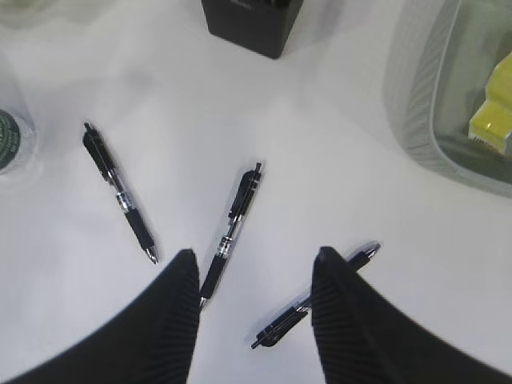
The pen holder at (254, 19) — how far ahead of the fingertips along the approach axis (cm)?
23.9 centimeters
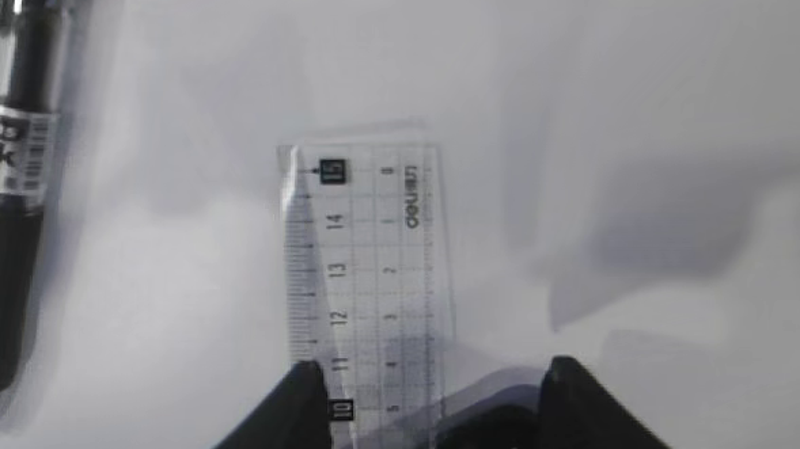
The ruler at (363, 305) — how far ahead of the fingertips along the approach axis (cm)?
2.4 centimeters
